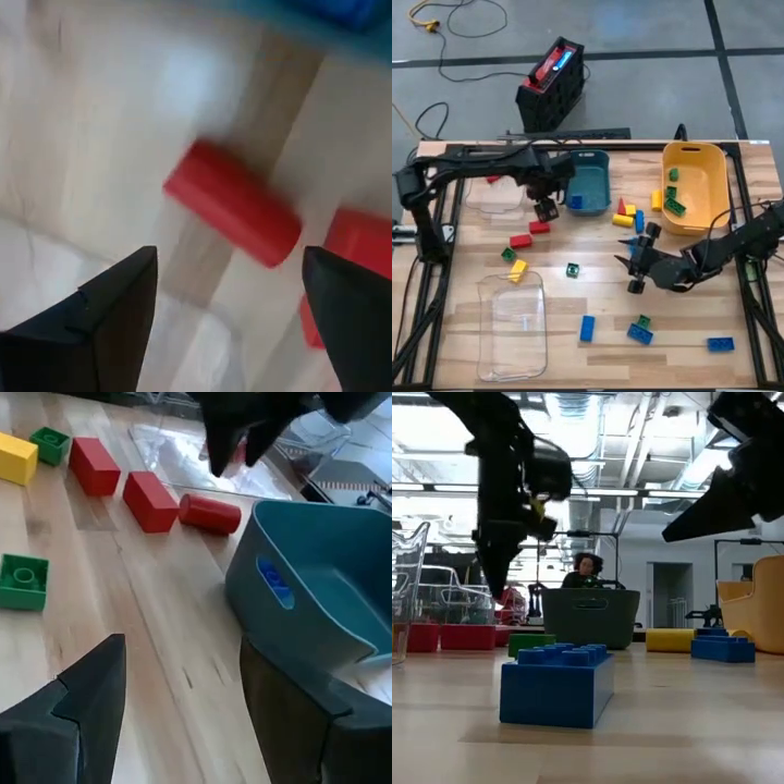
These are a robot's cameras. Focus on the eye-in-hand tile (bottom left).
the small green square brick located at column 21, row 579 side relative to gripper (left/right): left
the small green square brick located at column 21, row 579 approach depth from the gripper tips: 13.9 cm
